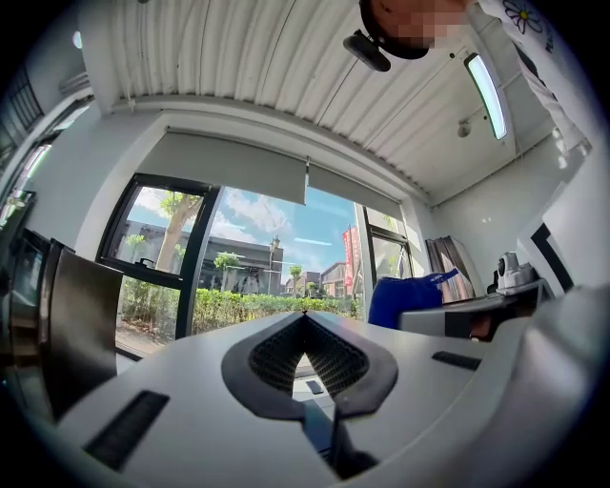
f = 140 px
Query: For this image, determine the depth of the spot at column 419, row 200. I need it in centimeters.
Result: 224.8cm.
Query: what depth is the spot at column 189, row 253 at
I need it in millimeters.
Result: 911mm.
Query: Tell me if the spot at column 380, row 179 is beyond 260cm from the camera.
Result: No.
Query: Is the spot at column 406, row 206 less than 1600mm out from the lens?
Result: No.
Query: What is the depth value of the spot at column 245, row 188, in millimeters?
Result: 1198mm.
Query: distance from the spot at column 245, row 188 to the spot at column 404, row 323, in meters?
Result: 1.369m.
